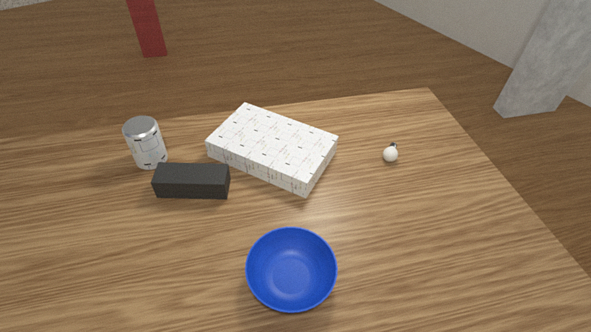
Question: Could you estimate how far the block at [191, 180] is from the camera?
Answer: 0.735 m

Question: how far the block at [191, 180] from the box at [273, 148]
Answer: 0.196 m

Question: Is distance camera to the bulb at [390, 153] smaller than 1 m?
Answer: yes

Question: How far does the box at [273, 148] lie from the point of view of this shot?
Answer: 0.808 m

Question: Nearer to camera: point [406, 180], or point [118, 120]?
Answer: point [406, 180]

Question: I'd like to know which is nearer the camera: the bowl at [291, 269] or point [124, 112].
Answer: the bowl at [291, 269]

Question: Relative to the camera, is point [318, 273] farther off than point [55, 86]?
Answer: no

